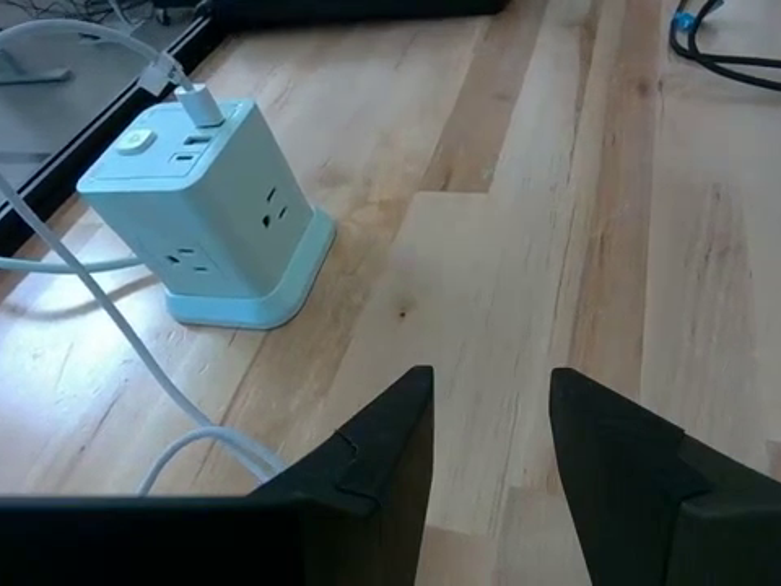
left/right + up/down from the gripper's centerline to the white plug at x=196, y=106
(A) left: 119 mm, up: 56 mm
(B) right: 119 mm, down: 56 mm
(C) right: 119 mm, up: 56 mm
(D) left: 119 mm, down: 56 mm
A
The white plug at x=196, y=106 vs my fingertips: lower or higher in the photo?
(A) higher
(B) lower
A
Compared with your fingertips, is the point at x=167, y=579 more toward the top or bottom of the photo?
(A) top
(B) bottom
B
